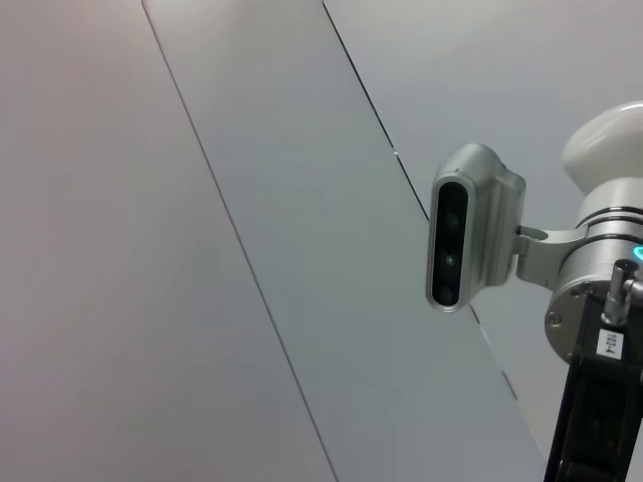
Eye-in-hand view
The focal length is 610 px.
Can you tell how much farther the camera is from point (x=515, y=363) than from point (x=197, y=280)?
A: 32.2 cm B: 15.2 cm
A

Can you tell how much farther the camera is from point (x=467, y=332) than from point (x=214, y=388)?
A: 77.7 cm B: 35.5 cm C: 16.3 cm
B

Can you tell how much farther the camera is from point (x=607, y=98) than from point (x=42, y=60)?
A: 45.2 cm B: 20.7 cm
B

